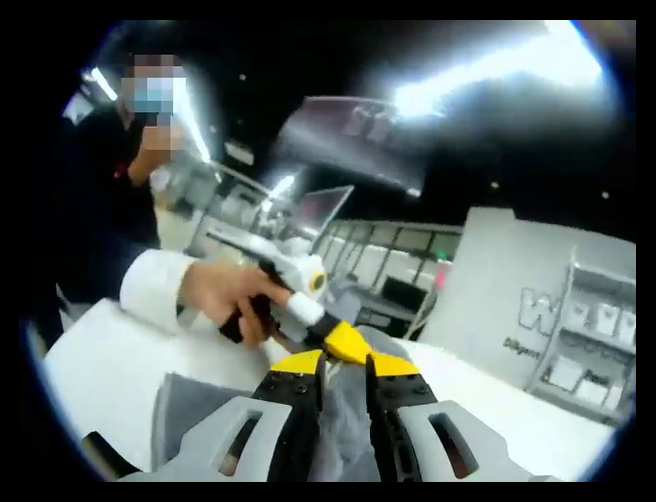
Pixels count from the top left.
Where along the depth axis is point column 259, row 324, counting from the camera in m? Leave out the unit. 0.22
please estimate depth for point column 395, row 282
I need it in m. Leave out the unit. 3.57
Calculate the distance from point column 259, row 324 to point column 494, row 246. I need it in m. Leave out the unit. 2.85
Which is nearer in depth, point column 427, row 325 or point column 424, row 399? point column 424, row 399
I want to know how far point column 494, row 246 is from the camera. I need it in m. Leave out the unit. 2.11
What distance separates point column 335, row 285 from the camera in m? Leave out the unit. 2.44
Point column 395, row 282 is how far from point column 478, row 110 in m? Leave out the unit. 3.01
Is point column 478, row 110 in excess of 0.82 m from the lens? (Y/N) Y
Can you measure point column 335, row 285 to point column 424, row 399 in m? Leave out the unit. 2.41
